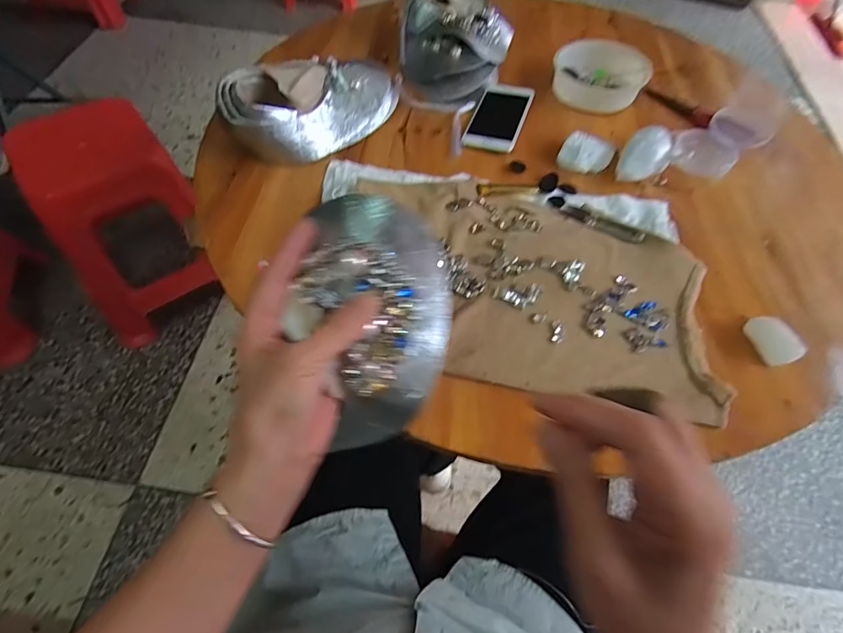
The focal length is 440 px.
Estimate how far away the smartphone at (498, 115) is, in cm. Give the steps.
Edge pixels: (510, 85), (484, 150)
Physical size parallel to the image plane ≈ 10.6 cm
Apparent size = sqrt((510 - 484)^2 + (150 - 85)^2) = 70 px
Distance = focal length * physical size / apparent size = 440 * 10.6 / 70 = 66.6 cm
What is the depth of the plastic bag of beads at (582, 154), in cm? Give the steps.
Edge pixels: (561, 145), (609, 164)
Physical size parallel to the image plane ≈ 7.3 cm
Apparent size = sqrt((609 - 561)^2 + (164 - 145)^2) = 52 px
Distance = focal length * physical size / apparent size = 440 * 7.3 / 52 = 61.8 cm
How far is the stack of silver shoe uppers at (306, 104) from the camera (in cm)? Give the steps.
Edge pixels: (216, 111), (399, 88)
Physical size parallel to the image plane ≈ 25.7 cm
Apparent size = sqrt((399 - 216)^2 + (111 - 88)^2) = 184 px
Distance = focal length * physical size / apparent size = 440 * 25.7 / 184 = 61.5 cm
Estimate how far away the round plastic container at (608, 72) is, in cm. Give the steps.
Edge pixels: (552, 76), (651, 76)
Physical size parallel to the image plane ≈ 15.9 cm
Apparent size = 651 - 552 = 99 px
Distance = focal length * physical size / apparent size = 440 * 15.9 / 99 = 70.7 cm
